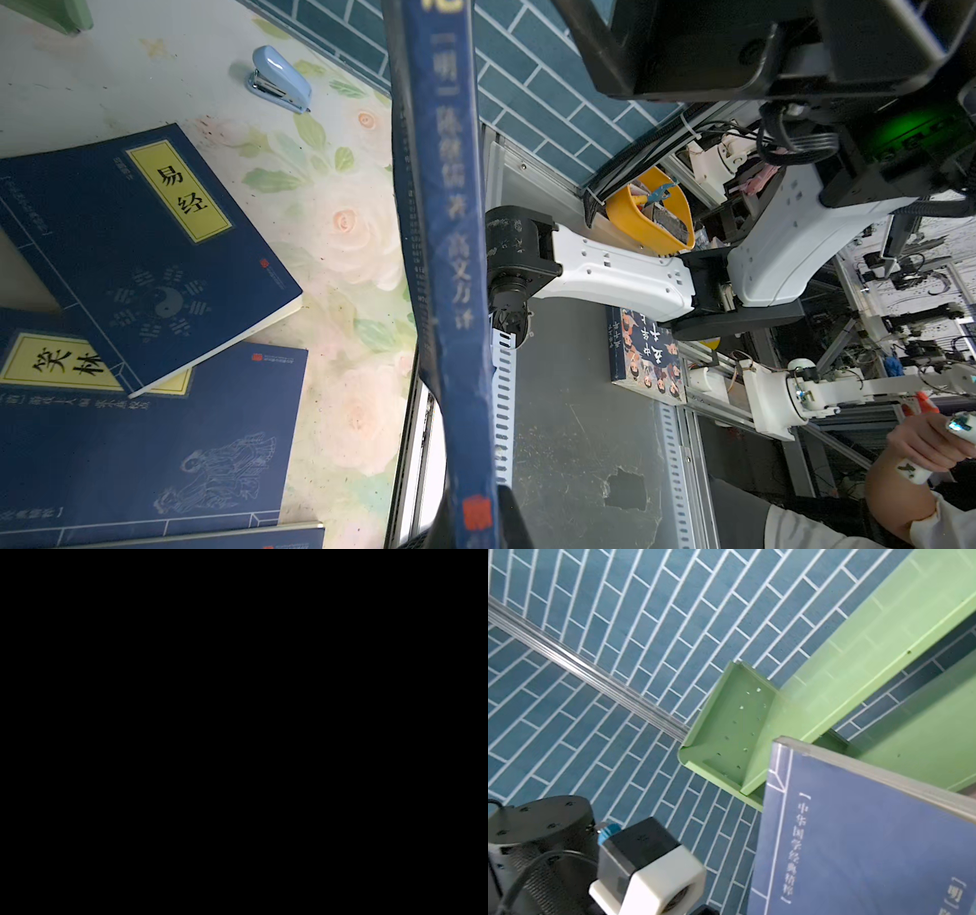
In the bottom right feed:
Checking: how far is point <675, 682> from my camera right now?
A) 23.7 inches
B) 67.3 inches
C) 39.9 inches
C) 39.9 inches
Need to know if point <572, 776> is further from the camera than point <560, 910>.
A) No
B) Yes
B) Yes
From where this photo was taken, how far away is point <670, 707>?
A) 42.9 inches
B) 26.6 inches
A) 42.9 inches
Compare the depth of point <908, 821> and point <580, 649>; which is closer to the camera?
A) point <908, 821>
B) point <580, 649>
A) point <908, 821>
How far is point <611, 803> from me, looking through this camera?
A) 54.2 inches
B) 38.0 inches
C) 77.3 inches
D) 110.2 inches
B) 38.0 inches
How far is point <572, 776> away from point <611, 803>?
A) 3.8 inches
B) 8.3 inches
A) 3.8 inches
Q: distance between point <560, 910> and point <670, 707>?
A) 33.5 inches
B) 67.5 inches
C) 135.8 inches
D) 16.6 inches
A) 33.5 inches
